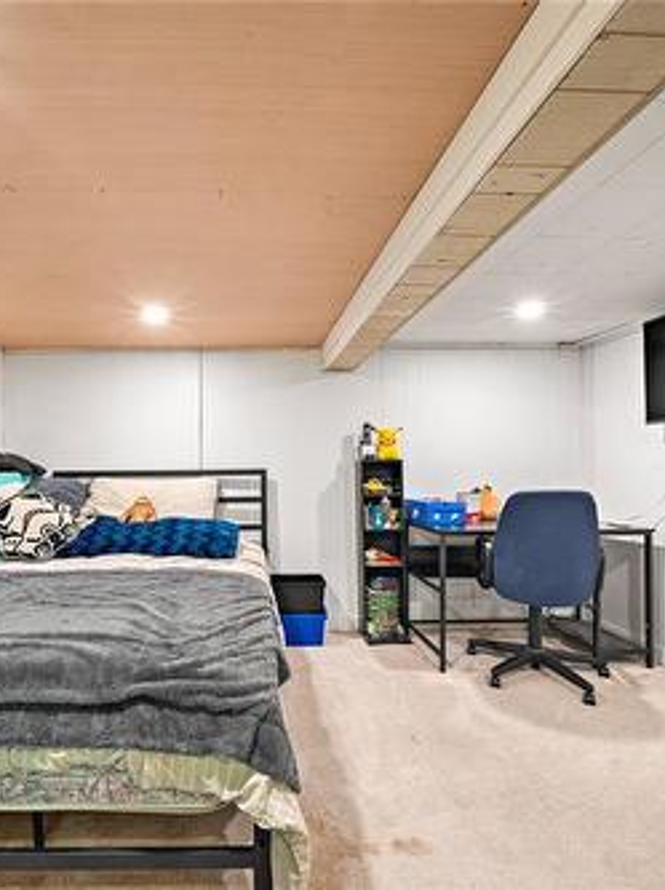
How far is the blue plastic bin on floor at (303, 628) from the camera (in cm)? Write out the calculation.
Endpoints: (282, 630), (327, 630)
Real size: about 31.4 cm
Size in the image = 327 - 282 = 45 px
Focal length: about 560 px
Distance from the camera = focal length * real size / size in the image = 560 * 31.4 / 45 = 390.8 cm
